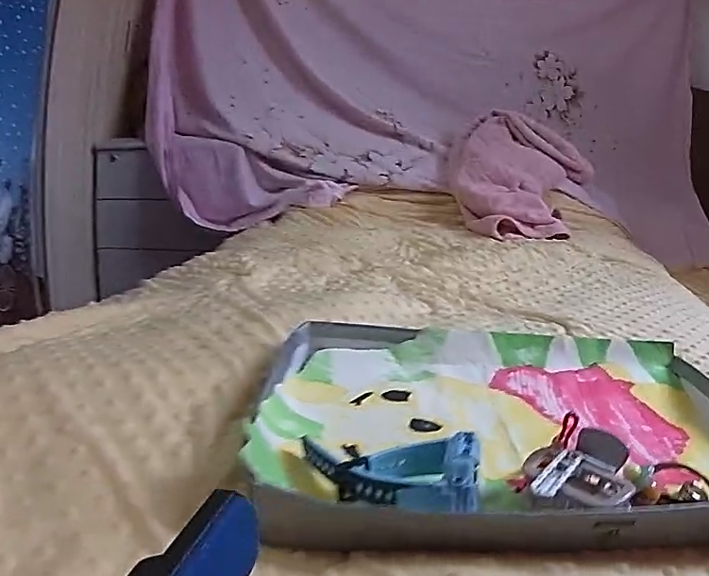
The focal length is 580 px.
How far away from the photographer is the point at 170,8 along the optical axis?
4.778 ft

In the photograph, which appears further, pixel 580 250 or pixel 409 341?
pixel 580 250

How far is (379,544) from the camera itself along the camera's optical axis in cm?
25.7

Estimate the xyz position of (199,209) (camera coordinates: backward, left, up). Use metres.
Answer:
(-1.371, 0.380, 0.190)

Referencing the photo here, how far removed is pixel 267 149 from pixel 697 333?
3.498 feet

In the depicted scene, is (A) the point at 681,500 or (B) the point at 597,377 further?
(B) the point at 597,377

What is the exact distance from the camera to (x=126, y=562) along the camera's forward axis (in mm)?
234

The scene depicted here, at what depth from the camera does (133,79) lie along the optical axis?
1.50 metres

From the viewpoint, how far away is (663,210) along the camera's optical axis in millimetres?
1521

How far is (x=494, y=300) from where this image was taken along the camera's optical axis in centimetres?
73.4

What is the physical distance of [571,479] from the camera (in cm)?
28.0

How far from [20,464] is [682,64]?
77.05 inches

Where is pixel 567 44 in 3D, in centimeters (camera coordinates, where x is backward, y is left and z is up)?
(-161.4, -62.2, 77.3)

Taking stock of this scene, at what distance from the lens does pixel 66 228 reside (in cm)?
134.6

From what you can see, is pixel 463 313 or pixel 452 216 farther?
pixel 452 216

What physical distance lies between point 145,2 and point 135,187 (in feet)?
1.82

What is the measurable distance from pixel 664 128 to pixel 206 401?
170.6cm

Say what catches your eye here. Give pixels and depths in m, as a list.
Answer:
- yellow bed [39,430]: 0.314 m
